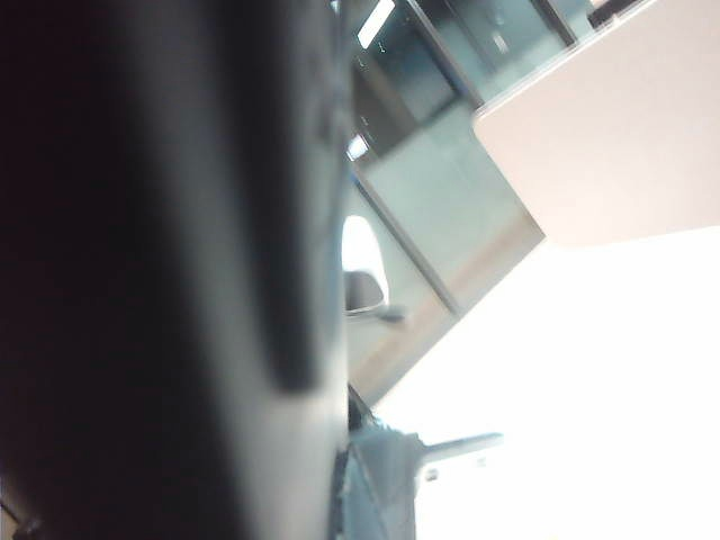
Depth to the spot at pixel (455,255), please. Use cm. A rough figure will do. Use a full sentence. The spot at pixel (455,255) sits 307 cm from the camera.
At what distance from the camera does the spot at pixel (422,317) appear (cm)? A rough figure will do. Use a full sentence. The spot at pixel (422,317) is at a depth of 302 cm.
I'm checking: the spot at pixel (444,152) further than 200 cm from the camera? Yes
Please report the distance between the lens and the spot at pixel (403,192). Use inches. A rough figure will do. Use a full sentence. The spot at pixel (403,192) lies at roughly 117 in from the camera.
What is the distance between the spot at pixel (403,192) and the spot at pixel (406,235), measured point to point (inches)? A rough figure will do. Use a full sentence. The 3D distance between the spot at pixel (403,192) and the spot at pixel (406,235) comes to 10 in.
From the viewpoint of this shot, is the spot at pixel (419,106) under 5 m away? Yes
